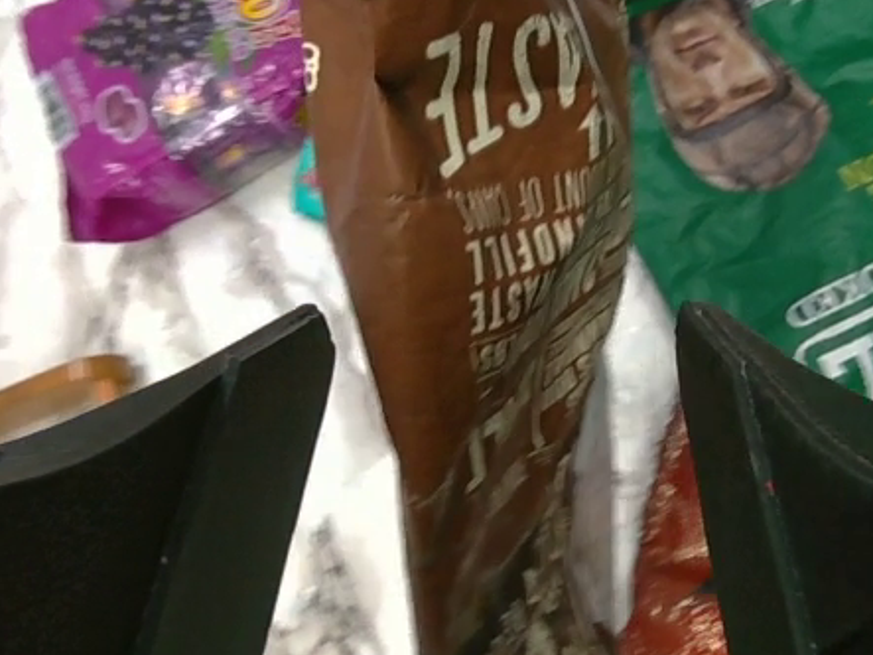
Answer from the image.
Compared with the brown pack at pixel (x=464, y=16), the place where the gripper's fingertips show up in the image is lower.
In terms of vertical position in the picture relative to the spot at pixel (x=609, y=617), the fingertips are further up.
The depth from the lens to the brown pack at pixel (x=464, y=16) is 93 mm.
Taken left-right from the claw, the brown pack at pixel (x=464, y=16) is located 2 mm to the left.
